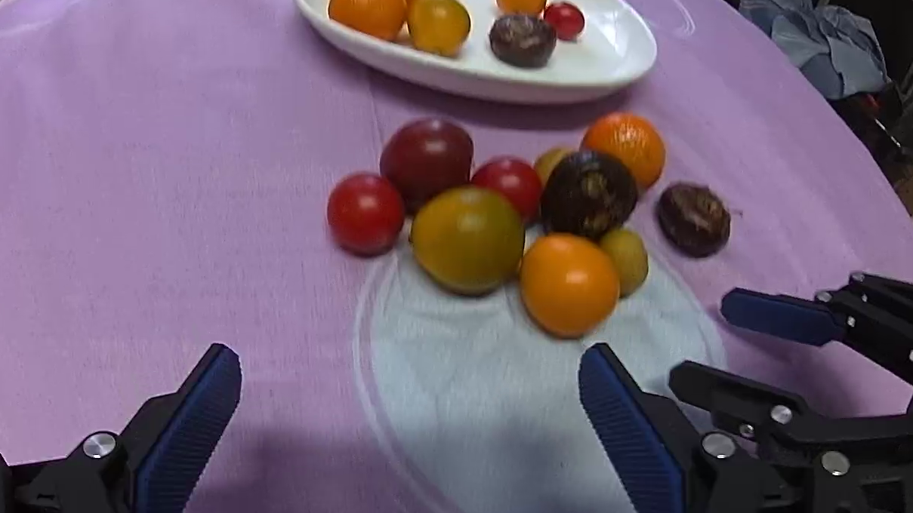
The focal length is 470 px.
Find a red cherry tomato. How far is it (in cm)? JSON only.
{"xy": [367, 215], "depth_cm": 17.1}
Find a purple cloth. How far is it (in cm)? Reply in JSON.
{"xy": [103, 188], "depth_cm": 19.0}
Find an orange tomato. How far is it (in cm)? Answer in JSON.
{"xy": [568, 279], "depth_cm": 15.5}
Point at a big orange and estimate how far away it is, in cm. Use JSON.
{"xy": [623, 136], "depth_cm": 19.7}
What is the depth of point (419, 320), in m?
0.17
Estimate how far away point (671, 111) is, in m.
0.28
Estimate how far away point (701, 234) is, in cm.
18.9
